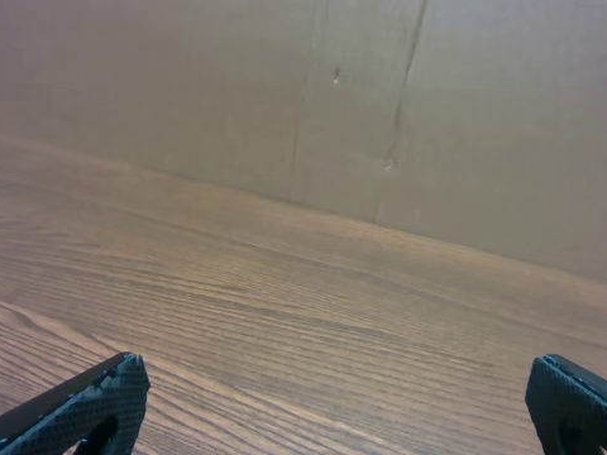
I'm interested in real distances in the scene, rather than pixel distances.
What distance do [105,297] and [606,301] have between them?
1.945 ft

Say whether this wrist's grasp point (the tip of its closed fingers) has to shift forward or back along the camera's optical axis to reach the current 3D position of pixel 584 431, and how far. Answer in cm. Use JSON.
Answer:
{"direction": "back", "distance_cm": 2.3}

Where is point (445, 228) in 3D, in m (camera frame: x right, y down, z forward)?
(0.218, 0.001, 0.610)

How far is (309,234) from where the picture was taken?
58.6 cm

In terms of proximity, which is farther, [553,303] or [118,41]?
[118,41]

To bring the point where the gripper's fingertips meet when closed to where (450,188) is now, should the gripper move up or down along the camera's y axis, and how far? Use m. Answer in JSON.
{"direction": "up", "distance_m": 0.091}

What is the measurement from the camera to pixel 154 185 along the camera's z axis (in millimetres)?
687

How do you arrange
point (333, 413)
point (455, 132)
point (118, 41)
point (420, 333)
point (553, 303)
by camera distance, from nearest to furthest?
point (333, 413) → point (420, 333) → point (553, 303) → point (455, 132) → point (118, 41)

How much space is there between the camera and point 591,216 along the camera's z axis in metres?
0.534

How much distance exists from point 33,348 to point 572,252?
0.642 m

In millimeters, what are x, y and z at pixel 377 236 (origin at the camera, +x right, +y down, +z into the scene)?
(110, 14, 601)

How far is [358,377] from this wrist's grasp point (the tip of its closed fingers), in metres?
0.273

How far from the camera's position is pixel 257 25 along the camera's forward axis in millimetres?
605

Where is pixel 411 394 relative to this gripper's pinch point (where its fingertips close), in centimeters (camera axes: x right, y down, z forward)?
(8.3, 10.5, 24.1)

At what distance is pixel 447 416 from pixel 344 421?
0.084 metres

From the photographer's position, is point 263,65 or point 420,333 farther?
point 263,65

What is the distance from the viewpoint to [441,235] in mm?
616

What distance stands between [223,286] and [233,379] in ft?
0.435

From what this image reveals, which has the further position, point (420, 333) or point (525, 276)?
point (525, 276)

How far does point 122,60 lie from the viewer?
702 mm

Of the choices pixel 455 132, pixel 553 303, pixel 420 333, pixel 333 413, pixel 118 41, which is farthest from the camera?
pixel 118 41

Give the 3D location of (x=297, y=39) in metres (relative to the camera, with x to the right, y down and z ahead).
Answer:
(-0.007, -0.271, 0.592)

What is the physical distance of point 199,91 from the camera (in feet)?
2.211

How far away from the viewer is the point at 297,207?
66.8cm

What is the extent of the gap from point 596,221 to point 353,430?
46.4 centimetres

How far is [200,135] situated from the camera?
0.701 metres

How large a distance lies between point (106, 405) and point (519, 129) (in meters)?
0.582
